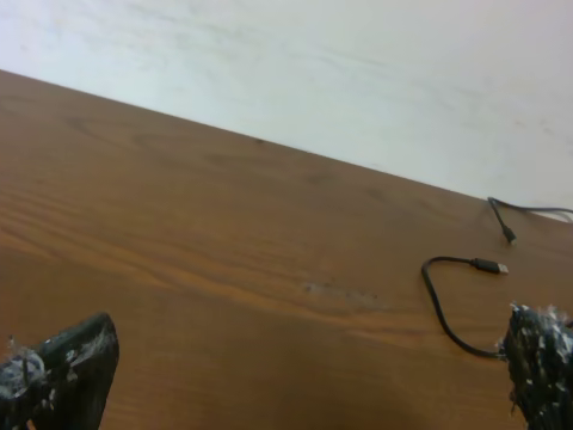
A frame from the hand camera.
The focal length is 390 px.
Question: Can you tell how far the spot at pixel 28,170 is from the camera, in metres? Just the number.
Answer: 0.418

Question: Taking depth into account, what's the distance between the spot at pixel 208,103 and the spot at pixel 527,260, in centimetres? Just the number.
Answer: 50.5

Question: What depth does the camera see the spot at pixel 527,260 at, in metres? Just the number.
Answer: 0.490

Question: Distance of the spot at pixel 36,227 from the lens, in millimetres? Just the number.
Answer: 350

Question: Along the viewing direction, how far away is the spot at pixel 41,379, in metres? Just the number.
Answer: 0.072

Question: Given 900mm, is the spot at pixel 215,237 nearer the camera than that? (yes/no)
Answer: yes

